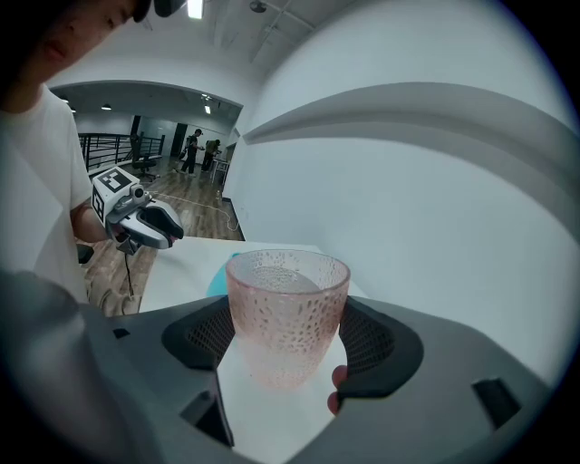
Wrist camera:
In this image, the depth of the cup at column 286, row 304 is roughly 2 inches.
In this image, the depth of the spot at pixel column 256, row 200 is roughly 63 inches.
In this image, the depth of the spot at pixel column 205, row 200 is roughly 104 inches.
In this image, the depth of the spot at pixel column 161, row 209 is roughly 9 inches.
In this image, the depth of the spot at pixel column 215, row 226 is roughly 77 inches.
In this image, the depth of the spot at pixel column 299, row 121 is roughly 39 inches.
